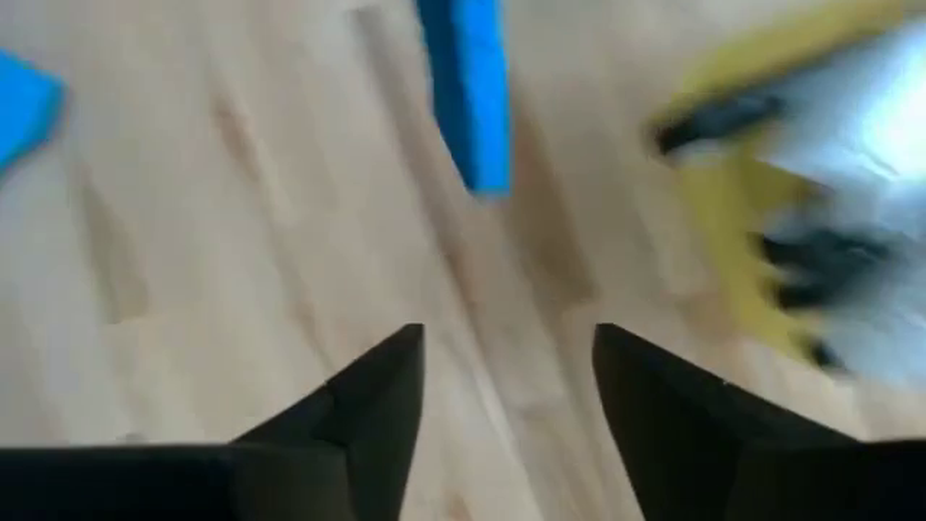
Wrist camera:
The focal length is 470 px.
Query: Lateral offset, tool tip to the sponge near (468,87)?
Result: left by 1.2 centimetres
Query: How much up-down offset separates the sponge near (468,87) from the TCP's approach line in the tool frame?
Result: up by 5.5 centimetres
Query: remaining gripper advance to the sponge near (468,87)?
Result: 4.2 centimetres
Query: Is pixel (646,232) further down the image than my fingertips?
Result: no
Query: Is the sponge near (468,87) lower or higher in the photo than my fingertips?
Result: higher
